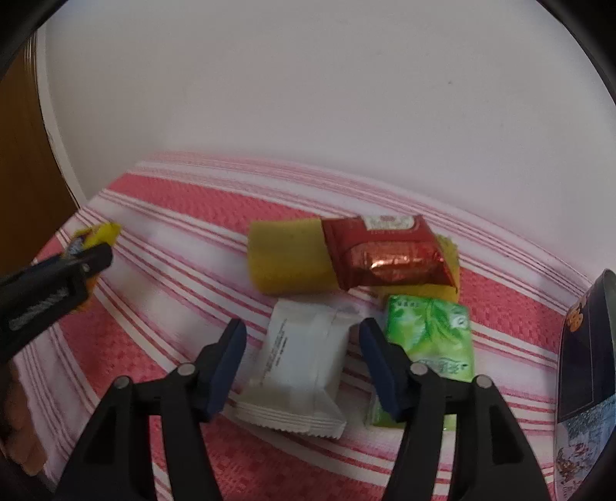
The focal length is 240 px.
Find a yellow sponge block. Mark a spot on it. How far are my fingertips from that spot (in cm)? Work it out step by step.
Where the fingertips would meet: at (304, 325), depth ~ 12.9 cm
Yellow sponge block: at (289, 259), depth ~ 13.1 cm
Forward = object depth - fingertip depth = 13.1 - 12.9 = 0.2 cm
Right of the fingertips ~ -0.8 cm
Down from the fingertips ~ -3.6 cm
Straight-line distance = sqrt(forward**2 + right**2 + down**2) = sqrt(0.2**2 + (-0.8)**2 + (-3.6)**2) = 3.7 cm
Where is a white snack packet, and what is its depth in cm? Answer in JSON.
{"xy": [289, 394], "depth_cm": 9.0}
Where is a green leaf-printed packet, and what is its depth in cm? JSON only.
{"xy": [433, 329], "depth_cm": 10.1}
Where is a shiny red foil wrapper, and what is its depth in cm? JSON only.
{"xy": [384, 249], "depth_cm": 11.5}
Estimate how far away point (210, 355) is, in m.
0.077
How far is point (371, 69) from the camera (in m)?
0.178
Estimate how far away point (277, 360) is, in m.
0.099
